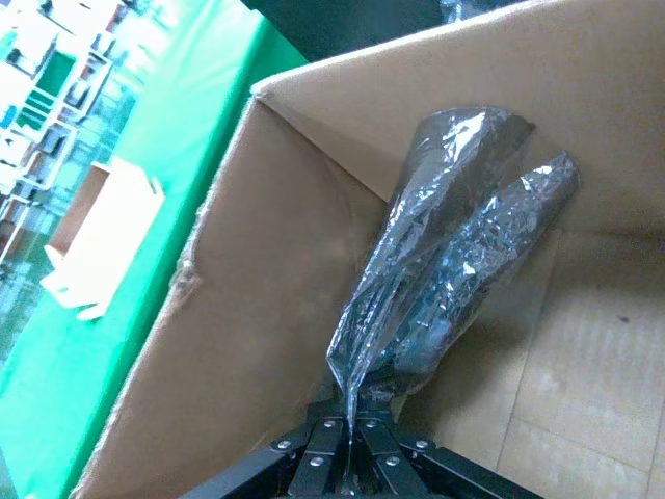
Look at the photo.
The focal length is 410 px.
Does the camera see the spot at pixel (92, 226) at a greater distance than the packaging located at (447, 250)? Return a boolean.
True
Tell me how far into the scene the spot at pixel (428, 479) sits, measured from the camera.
Approximately 134 millimetres
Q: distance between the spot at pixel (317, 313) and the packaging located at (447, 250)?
Approximately 120 millimetres
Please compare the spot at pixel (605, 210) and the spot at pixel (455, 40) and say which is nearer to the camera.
The spot at pixel (455, 40)
